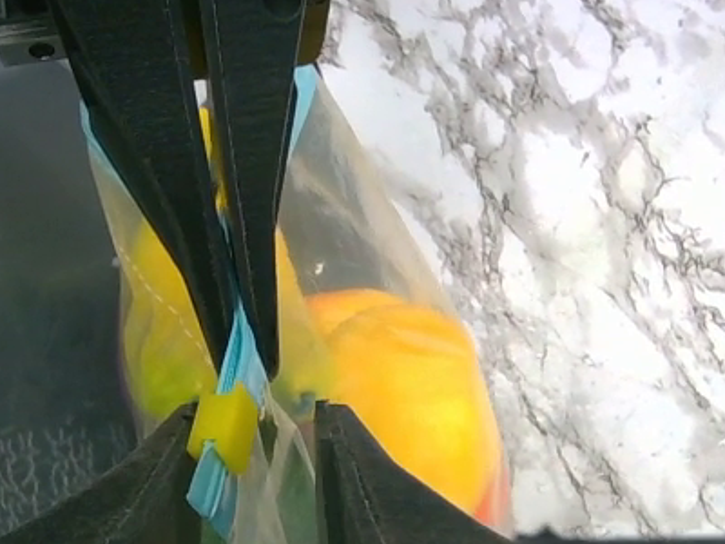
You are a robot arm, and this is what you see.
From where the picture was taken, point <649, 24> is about 58.5 cm away.
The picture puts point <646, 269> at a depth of 51.0 cm.
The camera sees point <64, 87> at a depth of 63.7 cm.
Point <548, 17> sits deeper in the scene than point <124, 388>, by 8.0 cm.
